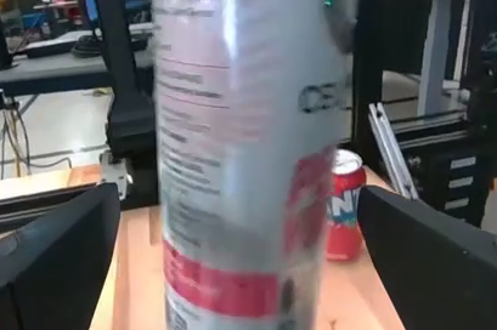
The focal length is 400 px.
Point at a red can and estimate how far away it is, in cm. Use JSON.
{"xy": [344, 237], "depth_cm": 44.2}
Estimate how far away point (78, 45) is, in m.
1.04
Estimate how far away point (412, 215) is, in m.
0.08
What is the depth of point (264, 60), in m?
0.10
